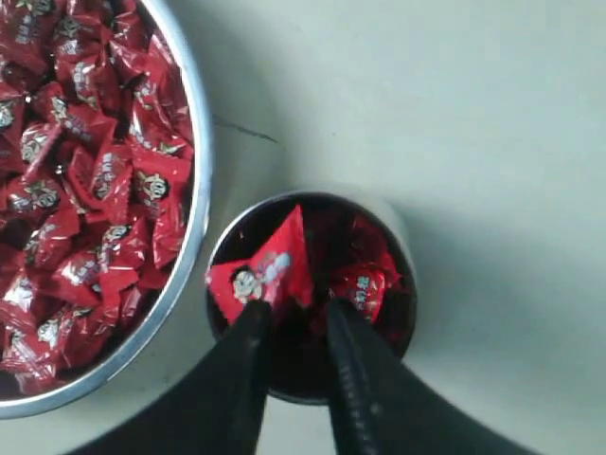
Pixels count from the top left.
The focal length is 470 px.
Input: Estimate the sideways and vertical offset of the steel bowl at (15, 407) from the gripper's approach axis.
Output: left by 12.7cm, down by 8.5cm
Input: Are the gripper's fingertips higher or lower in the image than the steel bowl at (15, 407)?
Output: higher
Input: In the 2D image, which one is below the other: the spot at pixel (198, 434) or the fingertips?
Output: the spot at pixel (198, 434)
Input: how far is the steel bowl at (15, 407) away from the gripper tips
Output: 16.6cm
